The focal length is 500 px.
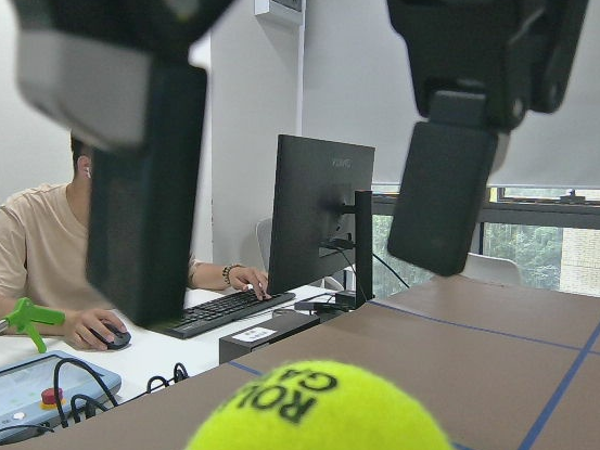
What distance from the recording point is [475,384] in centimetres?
67.8

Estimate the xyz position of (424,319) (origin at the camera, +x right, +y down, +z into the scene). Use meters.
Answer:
(0.235, 0.178, 0.956)

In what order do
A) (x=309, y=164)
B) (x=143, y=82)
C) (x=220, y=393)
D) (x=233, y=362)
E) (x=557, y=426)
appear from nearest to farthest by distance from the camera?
(x=143, y=82)
(x=557, y=426)
(x=220, y=393)
(x=233, y=362)
(x=309, y=164)

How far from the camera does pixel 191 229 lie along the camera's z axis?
102mm

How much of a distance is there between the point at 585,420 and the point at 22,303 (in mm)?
976

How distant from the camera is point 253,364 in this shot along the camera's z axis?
727 millimetres

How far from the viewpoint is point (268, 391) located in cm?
12.1

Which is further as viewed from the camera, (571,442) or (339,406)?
(571,442)

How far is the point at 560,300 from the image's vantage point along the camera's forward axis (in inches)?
43.38

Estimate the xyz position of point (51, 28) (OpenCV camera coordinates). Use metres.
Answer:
(-0.036, -0.029, 0.073)

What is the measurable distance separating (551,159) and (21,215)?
212.4 centimetres

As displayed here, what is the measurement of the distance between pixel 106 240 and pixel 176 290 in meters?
0.023

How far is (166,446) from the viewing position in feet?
1.697

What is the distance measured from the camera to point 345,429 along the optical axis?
0.109 metres

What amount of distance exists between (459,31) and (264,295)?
1.273 m

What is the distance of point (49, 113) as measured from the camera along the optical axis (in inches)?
3.17

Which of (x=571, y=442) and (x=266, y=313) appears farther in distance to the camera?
(x=266, y=313)

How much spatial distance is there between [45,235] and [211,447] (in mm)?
1291

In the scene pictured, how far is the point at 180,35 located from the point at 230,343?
884 mm

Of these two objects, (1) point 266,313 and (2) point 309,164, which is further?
(1) point 266,313

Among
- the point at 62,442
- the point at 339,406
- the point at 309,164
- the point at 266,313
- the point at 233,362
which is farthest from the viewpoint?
the point at 266,313

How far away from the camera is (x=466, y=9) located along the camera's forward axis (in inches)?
4.51

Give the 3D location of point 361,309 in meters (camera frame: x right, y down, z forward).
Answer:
(0.124, 0.170, 1.014)
